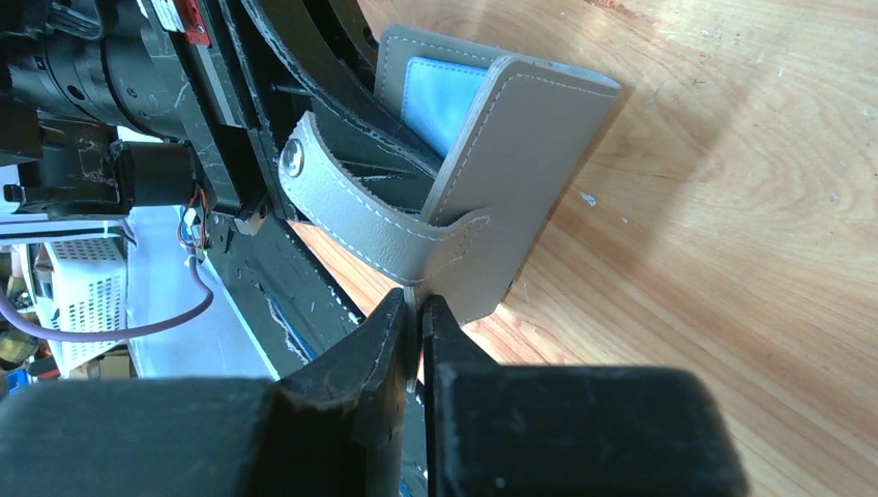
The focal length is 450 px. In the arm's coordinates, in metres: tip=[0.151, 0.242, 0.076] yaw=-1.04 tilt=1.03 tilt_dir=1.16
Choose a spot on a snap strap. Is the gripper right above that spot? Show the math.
Snap strap: pixel (353, 222)
Going straight down, the gripper lands at: (480, 285)
Gap right in the image: about 0.012 m, after correcting for the viewing angle (in raw pixels, the point is left of the landing spot)
Gap up in the image: about 0.028 m
Image right, in the arm's axes = (cos(yaw), sin(yaw)) = (cos(-1.04), sin(-1.04)) = (0.506, -0.862)
Image up, in the arm's axes = (-sin(yaw), cos(yaw)) = (0.862, 0.506)
Move = gap right * image right + gap up * image up = 0.012 * (0.506, -0.862) + 0.028 * (0.862, 0.506) = (0.030, 0.004) m
Goal = tip + move = (0.151, 0.242) + (0.030, 0.004) = (0.181, 0.246) m
Length of the move = sqrt(0.030^2 + 0.004^2) = 0.030 m
Lined up (within 0.02 m)? 0.030 >= 0.02, so no
